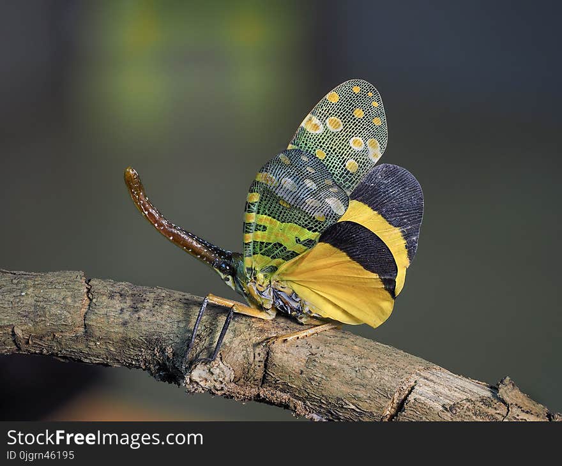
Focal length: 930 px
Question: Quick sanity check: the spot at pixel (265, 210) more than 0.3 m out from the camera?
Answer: No.

